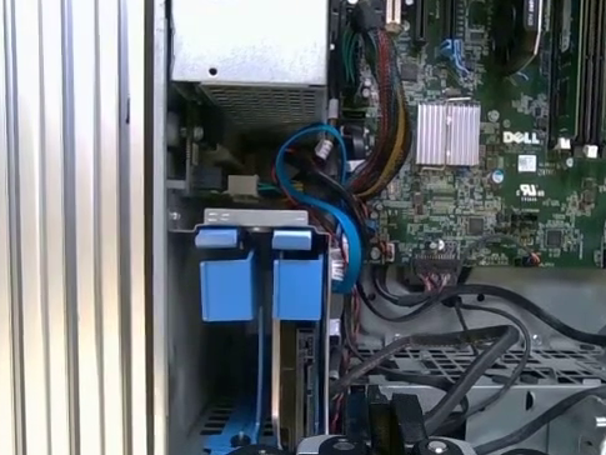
Question: Pixel <506, 196> — depth?
[A] 87 mm [B] 342 mm [C] 44 mm [D] 172 mm
Answer: B

Question: Depth to pixel <268, 390>, please.
[A] 254 mm [B] 166 mm [C] 596 mm [D] 389 mm
Answer: A

Question: Measure the straight-line distance from pixel <369, 331> to pixel <469, 248>.
[A] 94 mm [B] 198 mm [C] 64 mm [D] 136 mm
Answer: A

Question: Say whether pixel <469, 248> is located less than 100 mm from the camera that shot this.
[A] No [B] Yes
Answer: A

Question: which one closer to camera, pixel <369, 331> or pixel <298, 39>?
[A] pixel <369, 331> [B] pixel <298, 39>
Answer: B

Question: Straight-line distance, pixel <149, 83> to pixel <381, 70>?
[A] 130 mm [B] 90 mm
Answer: A

Question: Which lies at a shorter distance from the camera: pixel <149, 83> or pixel <381, 70>?
[A] pixel <149, 83> [B] pixel <381, 70>
Answer: A

